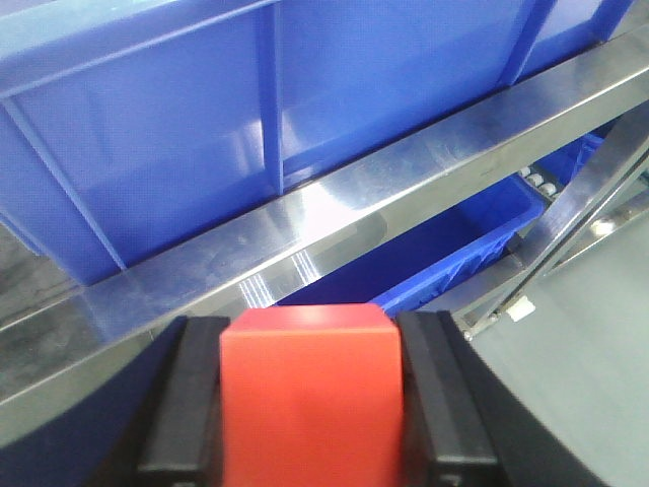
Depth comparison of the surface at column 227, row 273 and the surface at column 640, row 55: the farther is the surface at column 640, row 55.
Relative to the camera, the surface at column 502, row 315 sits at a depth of 1215 mm.
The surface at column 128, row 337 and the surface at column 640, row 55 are 402 mm apart.
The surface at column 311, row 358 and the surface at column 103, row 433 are 39 mm apart.
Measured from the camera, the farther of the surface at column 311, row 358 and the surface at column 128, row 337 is the surface at column 128, row 337.
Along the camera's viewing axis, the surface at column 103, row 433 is 72 mm out.
